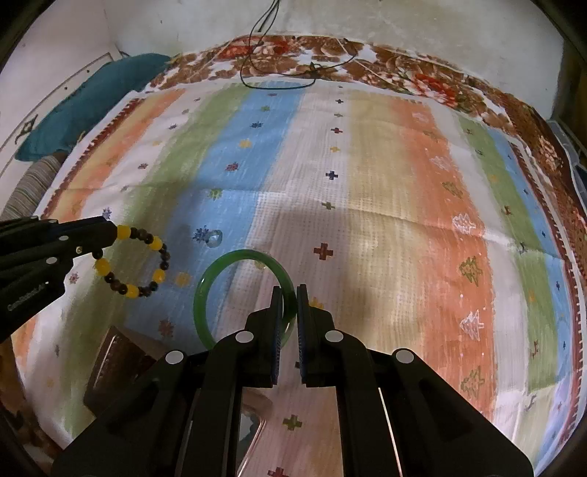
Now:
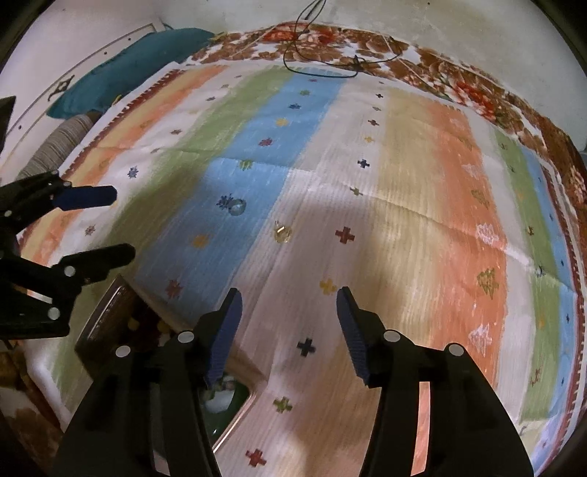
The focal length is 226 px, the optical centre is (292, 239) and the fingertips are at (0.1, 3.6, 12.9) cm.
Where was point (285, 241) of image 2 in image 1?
[266, 267]
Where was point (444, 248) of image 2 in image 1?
[423, 247]
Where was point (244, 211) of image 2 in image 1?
[221, 242]
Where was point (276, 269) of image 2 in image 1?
[262, 296]
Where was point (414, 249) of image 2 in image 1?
[393, 254]
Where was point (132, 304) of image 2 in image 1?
[128, 353]
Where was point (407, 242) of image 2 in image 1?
[385, 248]
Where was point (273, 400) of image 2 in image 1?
[282, 420]
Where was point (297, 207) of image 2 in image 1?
[272, 232]
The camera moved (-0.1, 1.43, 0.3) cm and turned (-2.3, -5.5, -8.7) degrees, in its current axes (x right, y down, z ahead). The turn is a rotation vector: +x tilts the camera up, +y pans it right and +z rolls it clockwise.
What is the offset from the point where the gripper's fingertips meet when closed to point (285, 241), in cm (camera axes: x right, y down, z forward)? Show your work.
In image 1: (266, 267)
Lens distortion: small
Without the rotation = (266, 267) rotated by (2.3, 5.5, 8.7) degrees = (285, 255)
Parallax in y = 255 - 241 = 14 px
Pixels from centre = 255 - 239 = 16 px
Depth = (focal length × move down - pixels from centre × move ahead) / parallax = (226 × 1.43 - 16 × 0.3) / 14 = (323.18 - 4.8) / 14 = 318.38 / 14 = 22.7 cm
Right of the camera = (x - centre x) × depth / focal length = (285 - 292) × 22.7 / 226 = -0.7 cm
Down from the camera = (y - centre y) × depth / focal length = (241 - 239) × 22.7 / 226 = 0.2 cm
From the fingertips = (right, down, depth) - fingertips = (-0.7, 0.2, 22.7) - (0.1, 3.6, 12.9) = (-0.8, -3.4, 9.8) cm
Is that point where the fingertips would close? no
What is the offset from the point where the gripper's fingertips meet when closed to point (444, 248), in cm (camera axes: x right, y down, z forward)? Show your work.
In image 1: (423, 247)
Lens distortion: too large to triangulate
Depth by eye ≈ 21.2 cm
Right of the camera ≈ 17.1 cm
Down from the camera ≈ 0.9 cm
From the fingertips = (right, down, depth) - fingertips = (17.1, 0.9, 21.2) - (0.1, 3.6, 12.9) = (17.0, -2.7, 8.3) cm
Is that point where the fingertips would close? no
